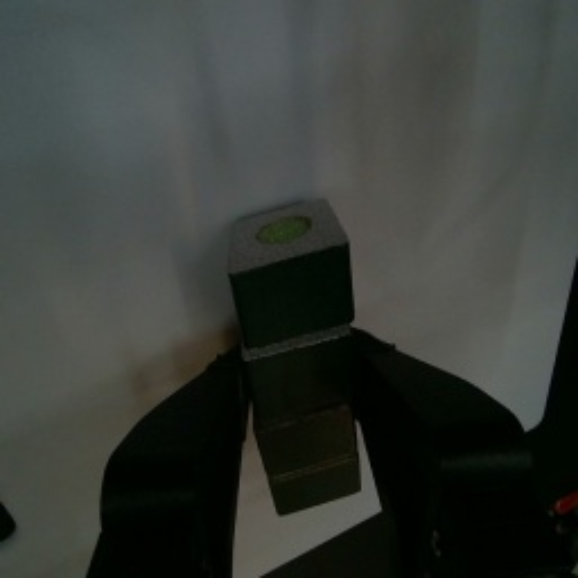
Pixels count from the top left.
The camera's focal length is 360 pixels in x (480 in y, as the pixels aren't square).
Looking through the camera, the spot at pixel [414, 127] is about 14.9 centimeters away.
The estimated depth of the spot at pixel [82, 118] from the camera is 11.9 centimeters.
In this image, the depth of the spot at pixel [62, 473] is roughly 16.8 centimeters.
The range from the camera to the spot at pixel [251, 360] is 11.4 centimeters.
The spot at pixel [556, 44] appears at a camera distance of 15.0 centimeters.
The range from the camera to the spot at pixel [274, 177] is 14.1 centimeters.
